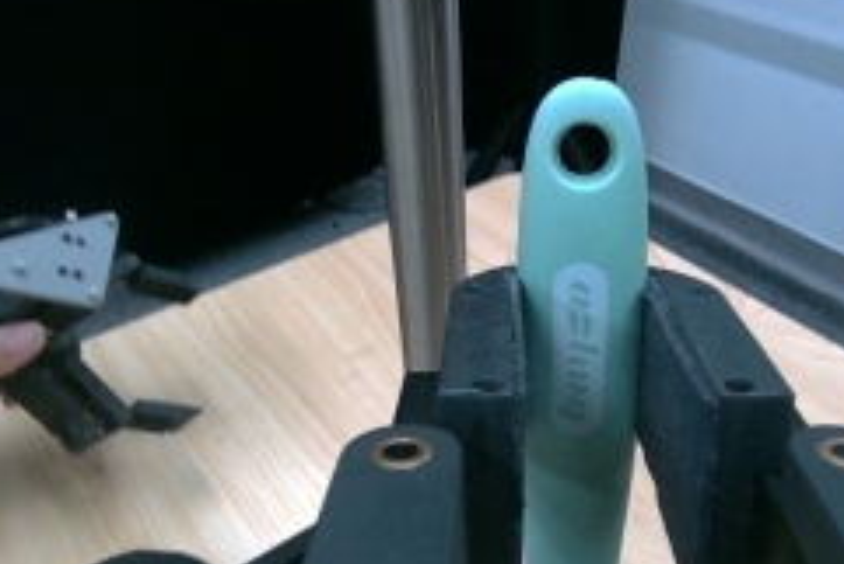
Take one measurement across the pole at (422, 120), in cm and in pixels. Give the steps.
Real size: about 1.7 cm
Edges: (384, 123), (461, 119)
Apparent size = sqrt((461 - 384)^2 + (123 - 119)^2) = 77 px
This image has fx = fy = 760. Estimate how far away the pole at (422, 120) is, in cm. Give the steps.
Distance from the camera = focal length * real size / apparent size = 760 * 1.7 / 77 = 16.8 cm
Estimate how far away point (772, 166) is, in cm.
168.9
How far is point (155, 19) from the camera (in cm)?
139.4
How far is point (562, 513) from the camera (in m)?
0.12
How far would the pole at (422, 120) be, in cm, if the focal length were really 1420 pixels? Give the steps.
Distance from the camera = focal length * real size / apparent size = 1420 * 1.7 / 77 = 31.4 cm
